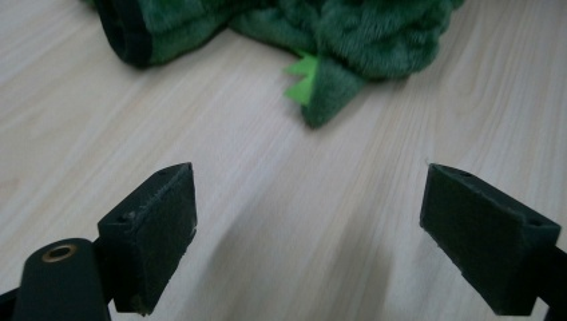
What depth would a depth sensor at the camera report for pixel (75, 217) (cm)? Answer: 12.3
What depth would a depth sensor at the camera report for pixel (237, 213) (cm)? Answer: 12.4
What depth would a depth sensor at the camera report for pixel (341, 158) (cm)? Answer: 13.7
What depth would a depth sensor at the camera report for pixel (360, 137) (cm)? Answer: 14.2
What depth would a depth sensor at the camera report for pixel (360, 256) (cm)? Answer: 11.7
What depth would a depth sensor at the camera report for pixel (185, 32) (cm)? Answer: 15.4
Checking: how far is pixel (336, 82) from my camera right now (cm)? Answer: 13.6
Any idea how far pixel (341, 158) is from pixel (185, 32) (cm)? Answer: 10.6
